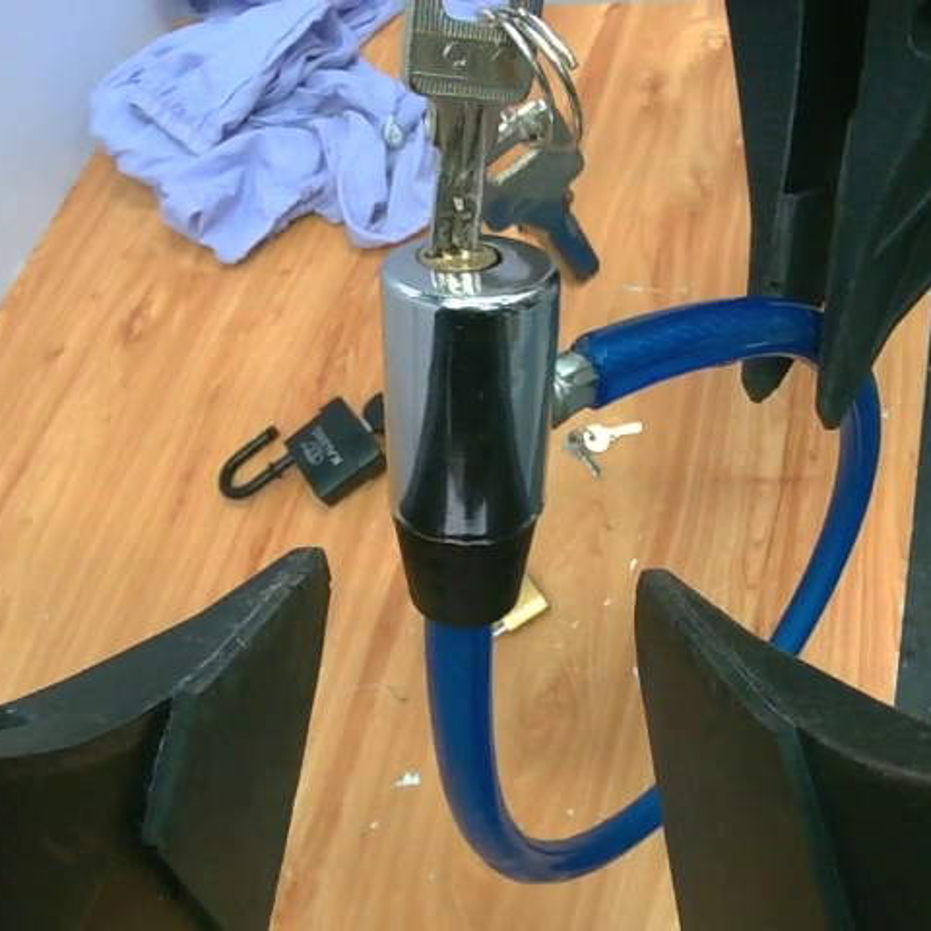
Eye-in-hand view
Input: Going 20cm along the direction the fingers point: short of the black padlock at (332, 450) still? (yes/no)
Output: Yes
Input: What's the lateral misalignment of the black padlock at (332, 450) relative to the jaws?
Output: 9.6cm left
